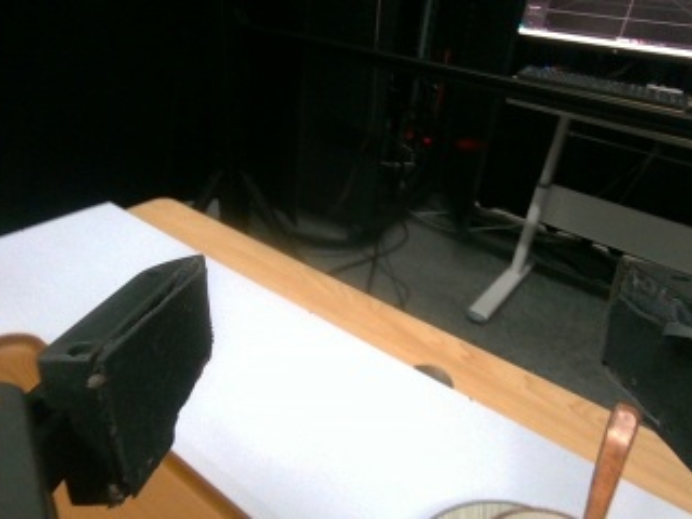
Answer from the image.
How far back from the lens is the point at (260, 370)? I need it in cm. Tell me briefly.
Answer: The depth of the point at (260, 370) is 46.1 centimeters.
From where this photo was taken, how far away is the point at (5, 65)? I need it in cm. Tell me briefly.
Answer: In camera coordinates, the point at (5, 65) has a depth of 104.0 centimeters.
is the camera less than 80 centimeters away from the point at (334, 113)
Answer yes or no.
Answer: No
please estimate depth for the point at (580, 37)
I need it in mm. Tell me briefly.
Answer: From the lens, the point at (580, 37) is about 1409 millimeters away.
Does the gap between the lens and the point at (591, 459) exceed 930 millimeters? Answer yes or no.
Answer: No
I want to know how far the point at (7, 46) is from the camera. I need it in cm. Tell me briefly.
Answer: Looking through the camera, the point at (7, 46) is about 103.4 centimeters away.
